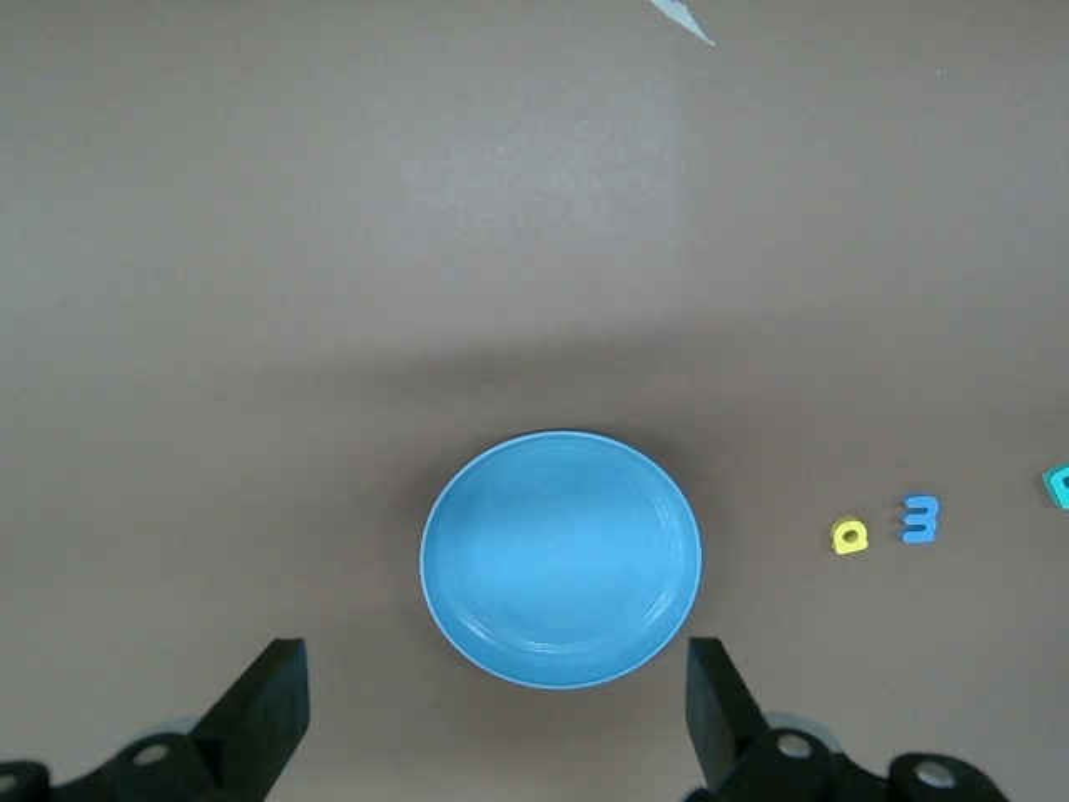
breadth of the blue plate (centimeters):
19
camera-to-blue plate distance (centimeters):
47
